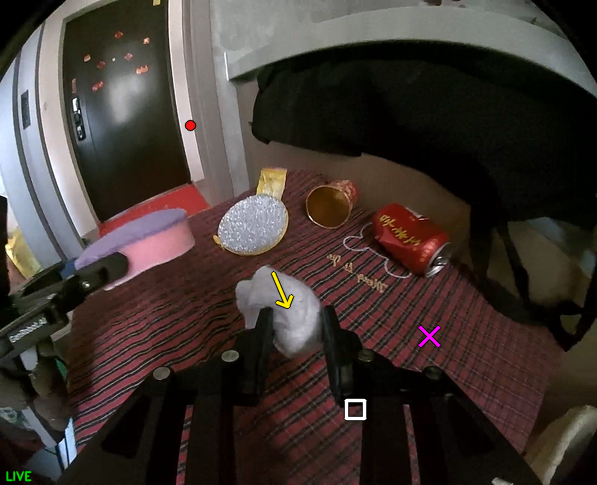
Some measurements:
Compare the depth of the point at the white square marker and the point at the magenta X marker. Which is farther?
The point at the magenta X marker
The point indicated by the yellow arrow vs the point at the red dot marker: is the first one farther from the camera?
No
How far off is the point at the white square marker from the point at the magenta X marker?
0.103 metres
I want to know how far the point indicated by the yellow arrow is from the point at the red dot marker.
2.121 metres
